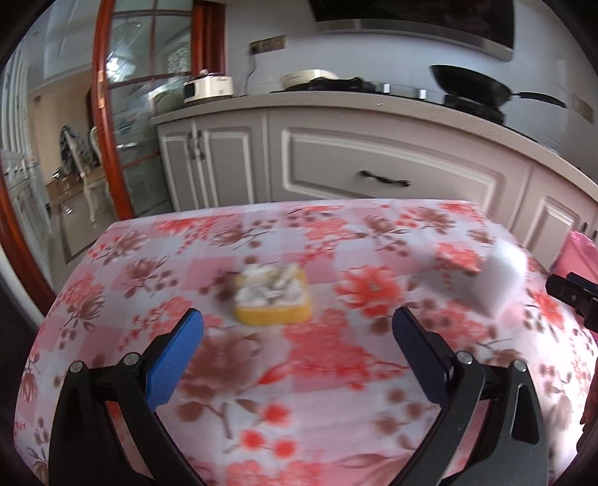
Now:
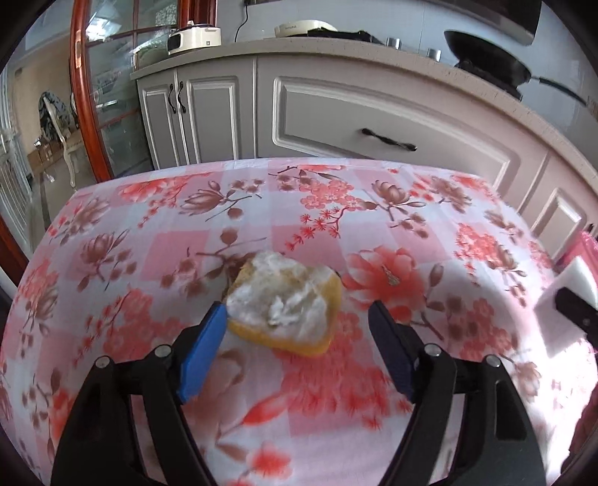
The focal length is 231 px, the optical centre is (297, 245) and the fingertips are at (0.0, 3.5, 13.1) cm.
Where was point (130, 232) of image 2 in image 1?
[171, 257]
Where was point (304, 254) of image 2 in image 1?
[307, 272]
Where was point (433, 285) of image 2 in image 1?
[410, 290]
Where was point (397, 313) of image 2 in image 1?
[377, 310]
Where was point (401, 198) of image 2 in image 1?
[388, 228]
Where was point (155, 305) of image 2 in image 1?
[195, 306]
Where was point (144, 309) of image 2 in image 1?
[185, 309]
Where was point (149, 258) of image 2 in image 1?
[188, 275]
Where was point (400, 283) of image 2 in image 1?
[381, 290]
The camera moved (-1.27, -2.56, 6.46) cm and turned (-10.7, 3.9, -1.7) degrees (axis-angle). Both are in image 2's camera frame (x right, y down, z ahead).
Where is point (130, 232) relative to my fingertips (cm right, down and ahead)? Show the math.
Match in image 1: (171, 257)
Lens distortion: too large to triangulate
Depth ≈ 19.2 cm
Right of the camera ≈ -17.2 cm
Down from the camera ≈ -1.4 cm
Offset = (right, down, depth) - fingertips = (-17.2, -1.4, 19.2) - (0.0, 3.5, 13.1) = (-17.2, -4.9, 6.1) cm
Between the fingers? no
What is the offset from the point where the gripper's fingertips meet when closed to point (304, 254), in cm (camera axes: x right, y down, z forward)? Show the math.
Match in image 1: (307, 272)
Lens distortion: small
Corrected for the turn = (307, 272) rotated by (10.7, -3.9, 1.7) degrees = (291, 229)
Shift in y = 229 - 254 = -25 px
Pixels from centre = 229 - 245 = -16 px
Depth = (focal length * move down - pixels from centre * move ahead) / shift = (231 * (-2.56) - (-16) * 6.46) / (-25) = (-591.36 - (-103.36)) / (-25) = -488 / (-25) = 19.5 cm
Right of the camera = (x - centre x) * depth / focal length = (304 - 297) * 19.5 / 231 = 0.6 cm
Down from the camera = (y - centre y) * depth / focal length = (254 - 245) * 19.5 / 231 = 0.8 cm
Offset = (right, down, depth) - fingertips = (0.6, 0.8, 19.5) - (0.0, 3.5, 13.1) = (0.6, -2.7, 6.4) cm
Between the fingers? no
